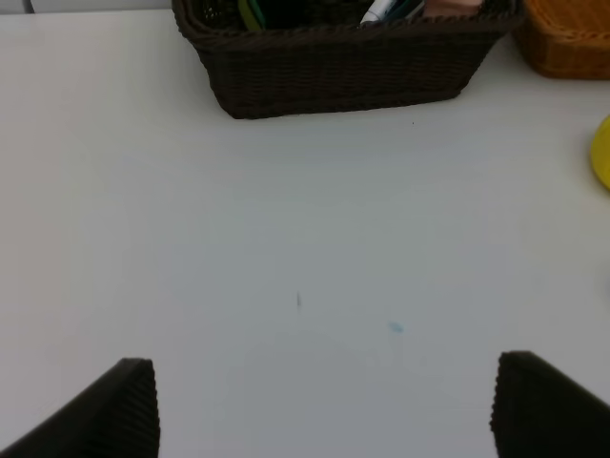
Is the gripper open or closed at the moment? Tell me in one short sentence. The gripper is open.
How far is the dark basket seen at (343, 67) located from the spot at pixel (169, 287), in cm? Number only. 23.8
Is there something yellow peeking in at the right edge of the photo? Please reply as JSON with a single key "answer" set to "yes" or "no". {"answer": "yes"}
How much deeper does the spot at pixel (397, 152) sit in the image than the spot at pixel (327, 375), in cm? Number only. 14.4
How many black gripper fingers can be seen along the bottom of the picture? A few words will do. Two gripper fingers
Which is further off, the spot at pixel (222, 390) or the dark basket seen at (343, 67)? dark basket seen at (343, 67)
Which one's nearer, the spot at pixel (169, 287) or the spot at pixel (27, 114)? spot at pixel (169, 287)
